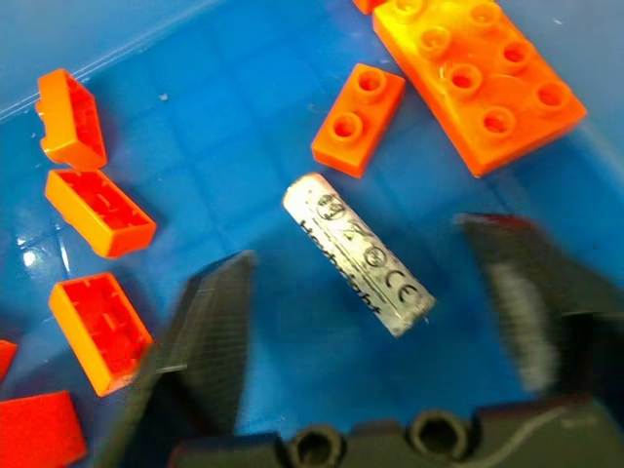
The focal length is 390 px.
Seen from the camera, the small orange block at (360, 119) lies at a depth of 4.3 inches.
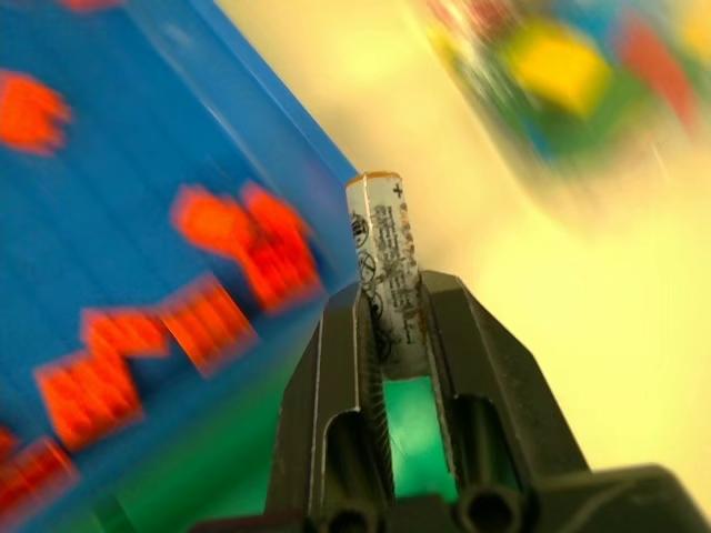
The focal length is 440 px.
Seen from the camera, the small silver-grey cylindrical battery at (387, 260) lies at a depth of 3.7 inches.
